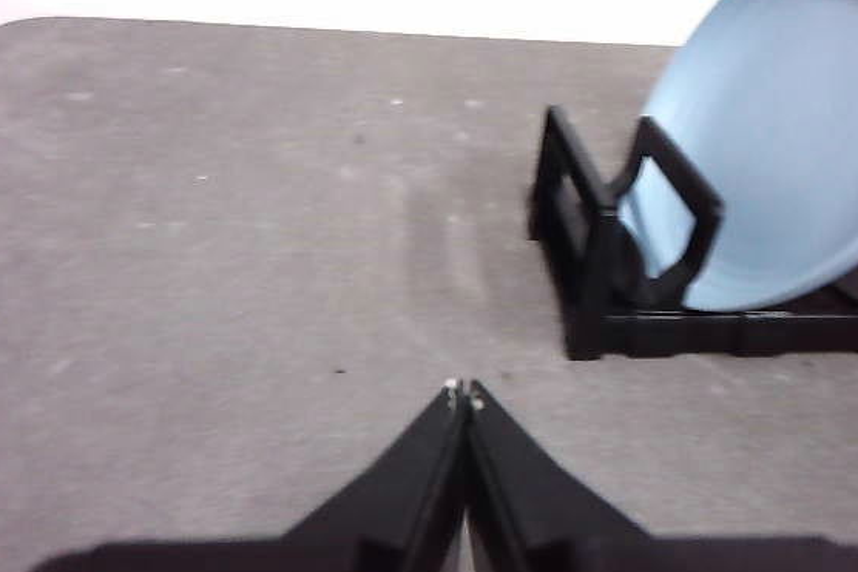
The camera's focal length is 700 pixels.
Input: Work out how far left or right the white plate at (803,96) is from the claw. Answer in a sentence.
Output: Seen from the wrist camera, the white plate is offset from the fingertips by 164 mm to the right.
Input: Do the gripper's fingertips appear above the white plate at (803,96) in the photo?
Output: No.
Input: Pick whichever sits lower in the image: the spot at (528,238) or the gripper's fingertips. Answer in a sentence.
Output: In the image, the gripper's fingertips appear lower than the spot at (528,238).
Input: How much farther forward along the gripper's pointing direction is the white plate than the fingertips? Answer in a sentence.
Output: Moving straight along its axis, the tool tip reaches the level of the white plate after 232 mm.
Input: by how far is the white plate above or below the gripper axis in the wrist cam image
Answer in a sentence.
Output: From the hand camera's perspective, the white plate is offset from the gripper centerline by 28 mm up.
